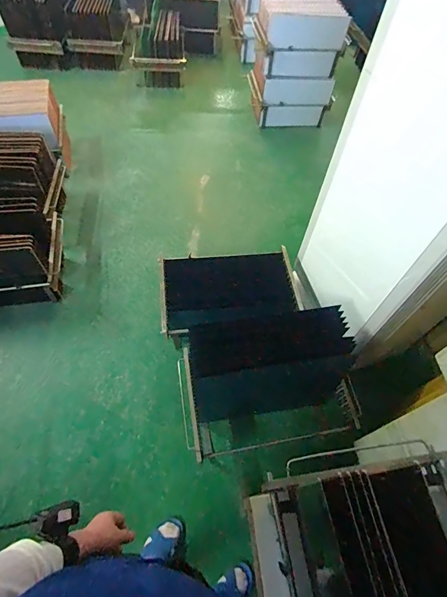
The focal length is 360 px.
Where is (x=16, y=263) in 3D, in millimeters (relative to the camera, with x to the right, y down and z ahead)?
(-907, -155, 1575)

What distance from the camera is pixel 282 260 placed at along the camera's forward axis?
1693 mm

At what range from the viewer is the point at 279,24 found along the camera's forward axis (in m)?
2.19

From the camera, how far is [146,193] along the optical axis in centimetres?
228.4

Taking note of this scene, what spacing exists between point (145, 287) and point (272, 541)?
4.342 feet

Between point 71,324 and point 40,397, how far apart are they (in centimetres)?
36.0

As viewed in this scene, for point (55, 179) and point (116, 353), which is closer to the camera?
point (116, 353)

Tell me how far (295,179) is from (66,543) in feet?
7.64

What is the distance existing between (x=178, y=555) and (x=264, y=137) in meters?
2.60

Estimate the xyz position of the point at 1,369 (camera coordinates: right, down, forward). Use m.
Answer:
(-0.977, 0.311, 1.594)

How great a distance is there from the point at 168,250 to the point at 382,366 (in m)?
1.35

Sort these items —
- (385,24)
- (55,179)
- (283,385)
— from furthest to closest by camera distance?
(55,179)
(283,385)
(385,24)

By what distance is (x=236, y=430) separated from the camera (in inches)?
58.75

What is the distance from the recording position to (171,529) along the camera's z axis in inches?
49.88

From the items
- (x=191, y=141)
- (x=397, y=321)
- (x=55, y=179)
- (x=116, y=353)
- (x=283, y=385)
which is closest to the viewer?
(x=397, y=321)

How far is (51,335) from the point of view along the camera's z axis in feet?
5.58

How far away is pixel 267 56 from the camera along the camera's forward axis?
232.5 centimetres

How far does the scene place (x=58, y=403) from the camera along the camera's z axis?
4.970ft

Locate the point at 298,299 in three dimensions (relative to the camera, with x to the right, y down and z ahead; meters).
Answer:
(0.330, 0.004, 1.551)

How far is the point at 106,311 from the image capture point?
178.1cm

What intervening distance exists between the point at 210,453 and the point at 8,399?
2.860 feet

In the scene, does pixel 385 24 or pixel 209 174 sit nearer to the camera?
pixel 385 24

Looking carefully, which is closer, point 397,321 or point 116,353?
point 397,321
